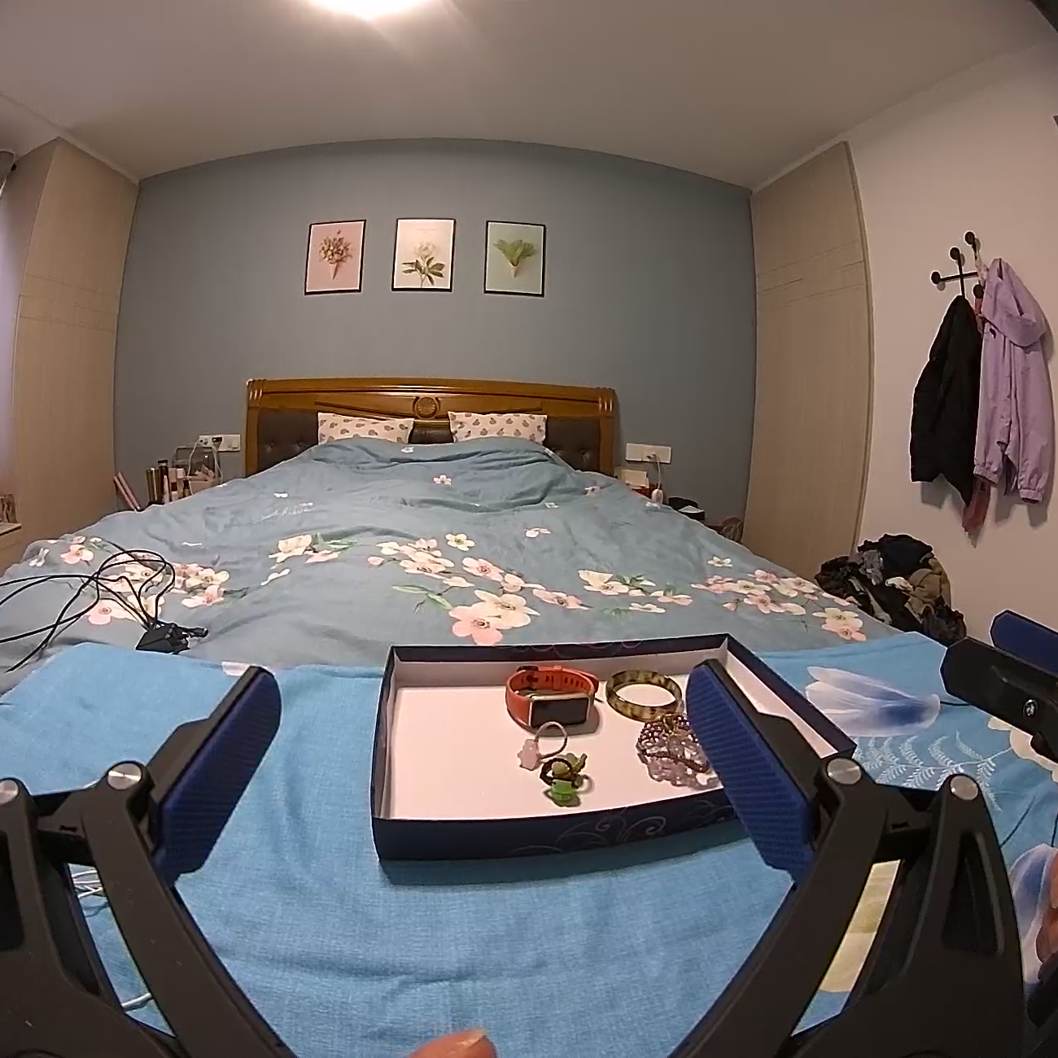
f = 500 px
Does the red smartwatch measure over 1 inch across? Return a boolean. True
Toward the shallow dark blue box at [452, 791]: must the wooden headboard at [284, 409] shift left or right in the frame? Right.
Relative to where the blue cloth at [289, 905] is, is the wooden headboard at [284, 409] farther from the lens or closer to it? Farther.
